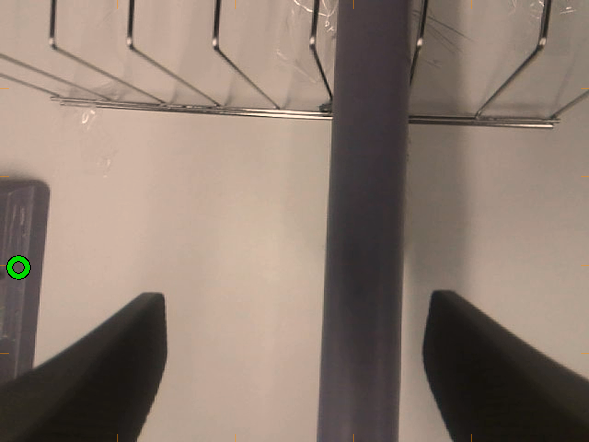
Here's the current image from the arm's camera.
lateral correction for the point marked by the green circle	Left.
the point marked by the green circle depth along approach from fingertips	19.1cm.
